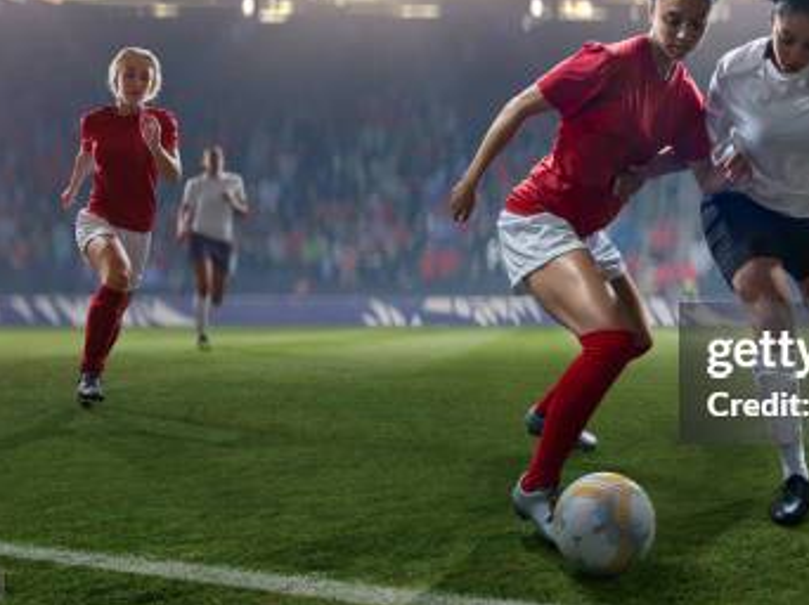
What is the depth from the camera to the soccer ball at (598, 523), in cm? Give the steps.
Opposite edges: (605, 471), (605, 575)
True span across the view: about 29.2 cm
Apparent span = 575 - 471 = 104 px
Focal length: about 1270 px
Distance = focal length * true span / apparent span = 1270 * 29.2 / 104 = 356.6 cm
